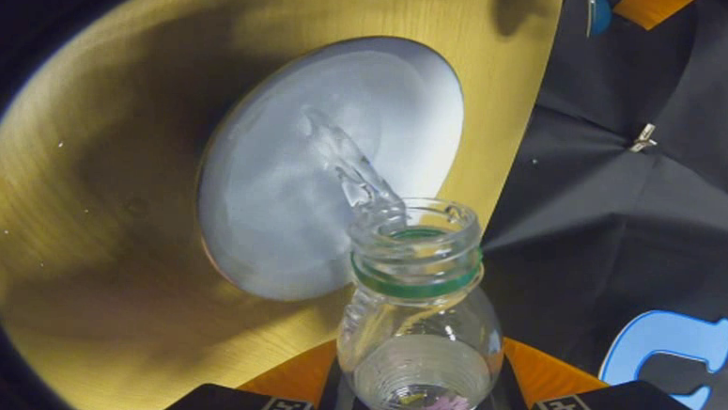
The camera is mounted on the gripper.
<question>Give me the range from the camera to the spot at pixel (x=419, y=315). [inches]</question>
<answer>3.4</answer>
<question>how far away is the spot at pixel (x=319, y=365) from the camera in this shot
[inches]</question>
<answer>4.1</answer>
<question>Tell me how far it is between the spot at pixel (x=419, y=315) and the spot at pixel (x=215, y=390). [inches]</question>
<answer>2.9</answer>
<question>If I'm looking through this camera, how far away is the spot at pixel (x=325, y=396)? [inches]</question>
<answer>3.2</answer>
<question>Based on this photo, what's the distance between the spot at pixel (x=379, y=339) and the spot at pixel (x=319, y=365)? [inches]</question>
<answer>1.3</answer>
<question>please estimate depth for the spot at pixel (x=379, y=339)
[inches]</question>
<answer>3.6</answer>
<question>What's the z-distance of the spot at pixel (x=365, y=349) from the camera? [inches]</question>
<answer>3.7</answer>
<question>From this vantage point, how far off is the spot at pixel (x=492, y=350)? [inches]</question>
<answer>3.5</answer>
